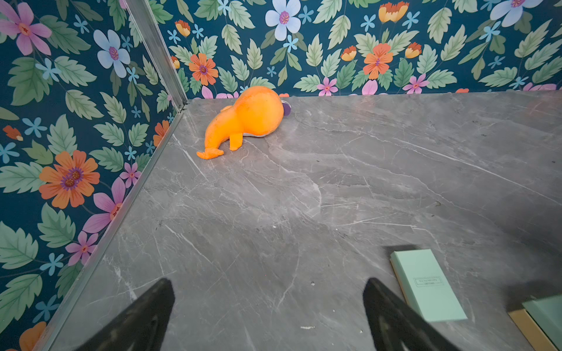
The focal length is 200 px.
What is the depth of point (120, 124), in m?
0.464
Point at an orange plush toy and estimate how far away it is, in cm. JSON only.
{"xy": [252, 118], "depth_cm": 43.8}
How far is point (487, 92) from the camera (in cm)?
52.7
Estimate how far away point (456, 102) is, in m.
0.513
